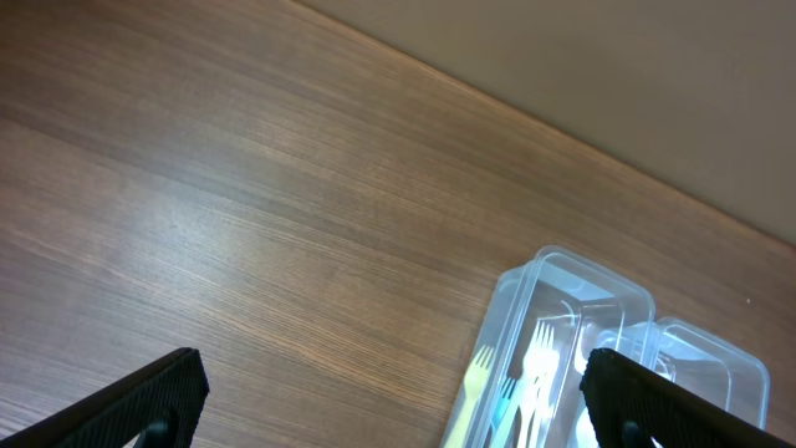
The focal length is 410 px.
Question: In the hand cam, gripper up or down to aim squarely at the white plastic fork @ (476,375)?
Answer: Looks like down.

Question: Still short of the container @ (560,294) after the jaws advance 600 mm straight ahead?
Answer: No.

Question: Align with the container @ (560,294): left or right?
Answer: My answer: right.

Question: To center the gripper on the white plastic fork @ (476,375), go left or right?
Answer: Right, that's it.

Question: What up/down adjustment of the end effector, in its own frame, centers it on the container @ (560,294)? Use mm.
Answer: It's 207 mm down in the gripper's frame.

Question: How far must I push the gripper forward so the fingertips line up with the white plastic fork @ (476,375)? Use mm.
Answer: 249 mm along the approach axis.

